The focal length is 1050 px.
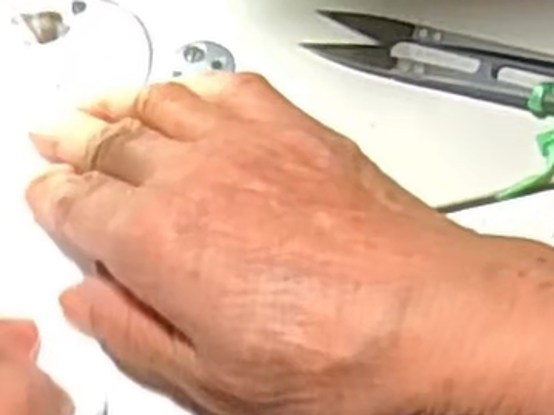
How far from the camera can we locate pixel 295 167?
28.0cm

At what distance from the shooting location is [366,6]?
354mm

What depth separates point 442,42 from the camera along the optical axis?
13.37 inches

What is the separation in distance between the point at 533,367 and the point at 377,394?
0.123 ft

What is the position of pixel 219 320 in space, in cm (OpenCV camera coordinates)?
(-1.3, 2.7, 25.7)

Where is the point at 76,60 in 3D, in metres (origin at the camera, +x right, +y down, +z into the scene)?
(-0.065, -0.049, 0.360)

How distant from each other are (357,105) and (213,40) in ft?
0.188

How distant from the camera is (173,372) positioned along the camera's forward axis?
0.279 metres

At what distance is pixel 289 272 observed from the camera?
0.847 ft

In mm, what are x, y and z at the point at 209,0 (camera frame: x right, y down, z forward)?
(-23, -71, 366)

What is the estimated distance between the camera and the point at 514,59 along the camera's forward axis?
0.329m

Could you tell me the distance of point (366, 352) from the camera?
24.9 cm

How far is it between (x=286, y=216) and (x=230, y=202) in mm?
14

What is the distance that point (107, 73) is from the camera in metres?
0.356

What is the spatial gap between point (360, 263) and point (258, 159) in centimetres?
4.2

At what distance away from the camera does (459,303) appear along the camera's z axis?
248 mm

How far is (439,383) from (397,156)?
9.8 centimetres

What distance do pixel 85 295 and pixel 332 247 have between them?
2.95 inches
